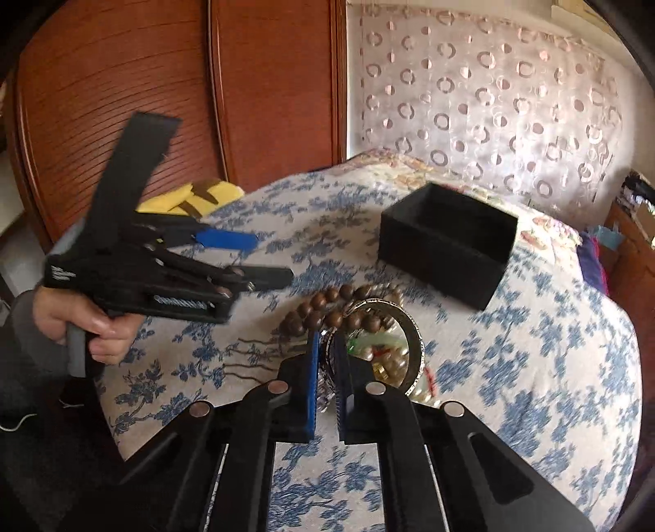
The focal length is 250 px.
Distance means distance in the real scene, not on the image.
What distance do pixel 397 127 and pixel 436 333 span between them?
2201 millimetres

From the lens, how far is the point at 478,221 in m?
0.271

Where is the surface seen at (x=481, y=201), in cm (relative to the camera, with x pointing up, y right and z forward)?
(9.3, 19.2, 26.0)

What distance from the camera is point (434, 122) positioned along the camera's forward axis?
64.28 inches

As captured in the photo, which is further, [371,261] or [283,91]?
[283,91]

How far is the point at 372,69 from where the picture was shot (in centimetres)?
161.5

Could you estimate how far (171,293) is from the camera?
11.0 cm

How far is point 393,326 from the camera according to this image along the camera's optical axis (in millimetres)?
185

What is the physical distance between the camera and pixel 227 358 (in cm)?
18.6

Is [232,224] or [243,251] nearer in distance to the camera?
[243,251]

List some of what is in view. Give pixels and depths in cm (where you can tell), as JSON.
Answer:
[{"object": "silver bangle", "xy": [409, 340]}, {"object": "dark hair comb", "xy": [250, 356], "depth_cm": 18.8}, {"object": "open black box", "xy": [446, 242], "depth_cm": 19.7}]

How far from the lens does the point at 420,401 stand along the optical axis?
5.39 inches

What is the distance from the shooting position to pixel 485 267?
0.180 m

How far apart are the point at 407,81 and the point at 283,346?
88.29 inches

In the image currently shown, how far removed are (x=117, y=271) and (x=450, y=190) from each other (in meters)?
0.341

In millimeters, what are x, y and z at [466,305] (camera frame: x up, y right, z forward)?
(-29, 135, 215)

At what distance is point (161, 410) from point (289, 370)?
146 mm

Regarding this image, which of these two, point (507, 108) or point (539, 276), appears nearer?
point (539, 276)
